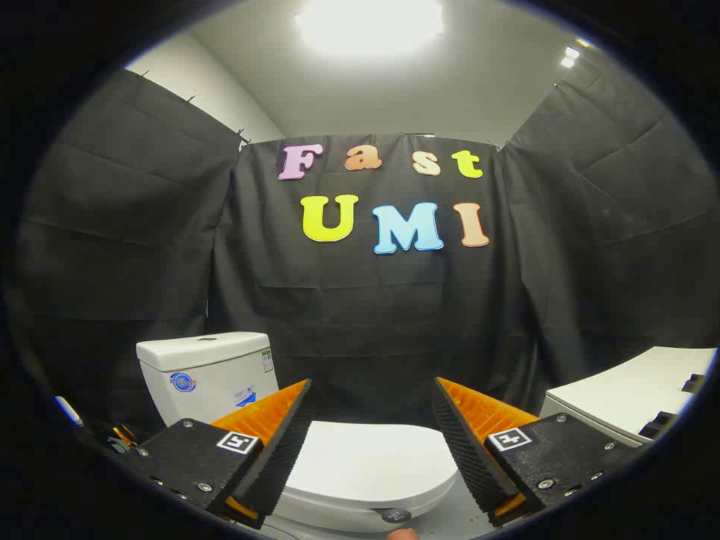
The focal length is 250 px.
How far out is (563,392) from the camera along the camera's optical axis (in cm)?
27.3

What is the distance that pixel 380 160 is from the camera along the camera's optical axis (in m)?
1.542

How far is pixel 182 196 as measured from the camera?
0.988 m

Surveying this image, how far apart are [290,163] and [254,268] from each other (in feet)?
2.940

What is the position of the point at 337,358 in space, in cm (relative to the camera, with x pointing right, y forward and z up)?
(-11.6, 111.3, -49.0)

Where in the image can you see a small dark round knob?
(394, 515)

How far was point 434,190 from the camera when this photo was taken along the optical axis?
1407 millimetres

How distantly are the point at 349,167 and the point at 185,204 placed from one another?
3.468ft

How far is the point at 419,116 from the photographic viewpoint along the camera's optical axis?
270.6 cm

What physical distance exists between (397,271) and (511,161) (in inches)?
43.97

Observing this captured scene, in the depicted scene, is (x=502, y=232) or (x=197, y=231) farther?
(x=502, y=232)

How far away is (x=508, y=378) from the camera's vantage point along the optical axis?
998 mm

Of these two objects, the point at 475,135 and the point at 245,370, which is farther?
the point at 475,135

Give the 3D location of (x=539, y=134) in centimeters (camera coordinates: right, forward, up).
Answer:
(93.7, 84.9, 86.2)

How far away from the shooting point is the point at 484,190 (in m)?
1.364

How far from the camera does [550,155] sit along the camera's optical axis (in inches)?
31.88

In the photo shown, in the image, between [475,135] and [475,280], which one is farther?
[475,135]
